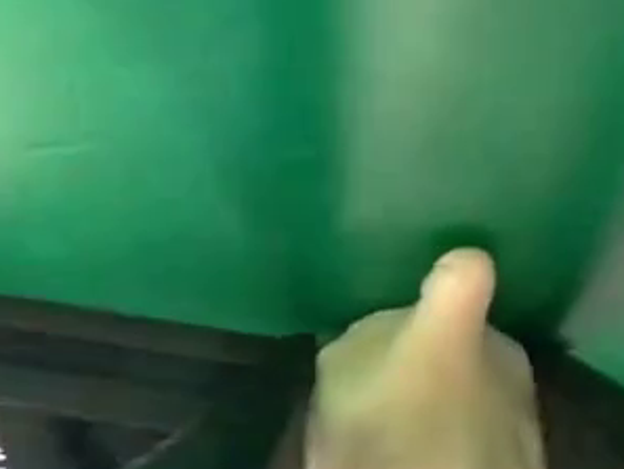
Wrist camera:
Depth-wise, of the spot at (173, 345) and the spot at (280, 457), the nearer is the spot at (280, 457).
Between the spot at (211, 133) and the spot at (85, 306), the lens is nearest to the spot at (211, 133).
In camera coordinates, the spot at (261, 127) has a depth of 0.08 metres.
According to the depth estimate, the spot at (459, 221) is 0.10 metres from the camera.
